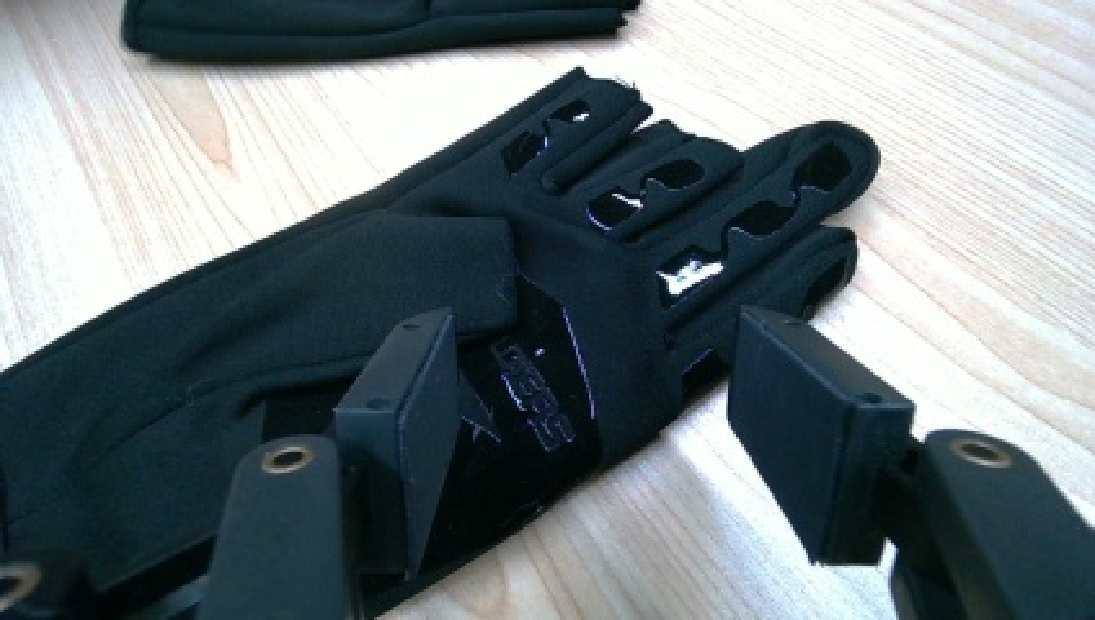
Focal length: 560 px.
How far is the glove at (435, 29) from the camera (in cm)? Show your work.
True size ≈ 17.8 cm
Edges: (122, 29), (613, 29)
Apparent size = 613 - 122 = 491 px
Depth = focal length × true size / apparent size = 560 × 17.8 / 491 = 20.3 cm
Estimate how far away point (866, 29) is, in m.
0.194
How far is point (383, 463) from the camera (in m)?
0.066
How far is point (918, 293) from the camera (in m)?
0.141
